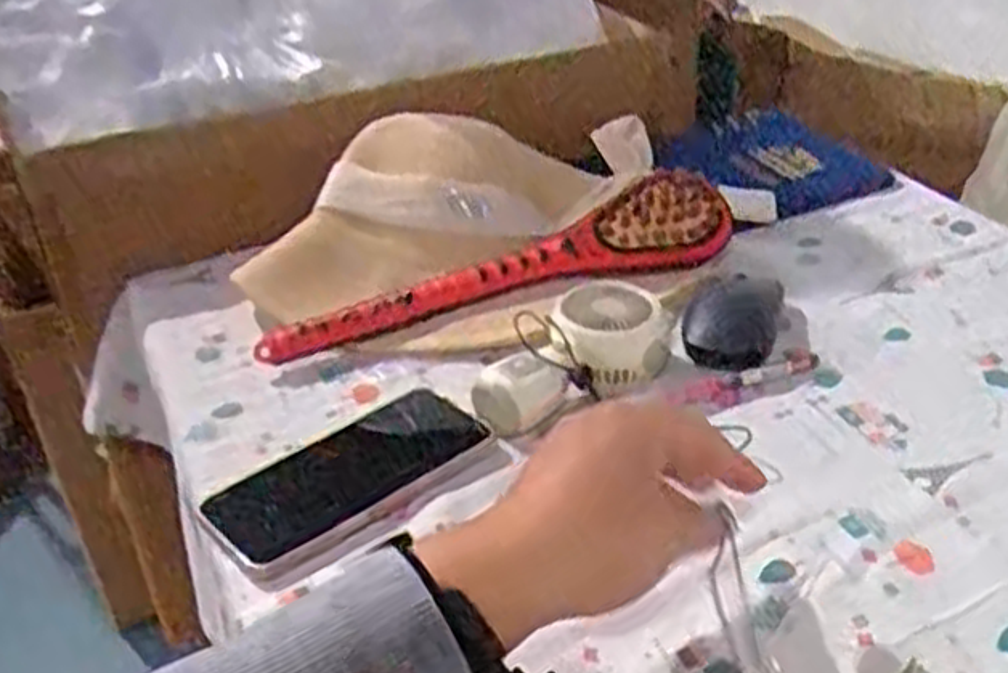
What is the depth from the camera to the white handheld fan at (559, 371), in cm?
65.5
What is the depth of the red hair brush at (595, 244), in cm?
73.9
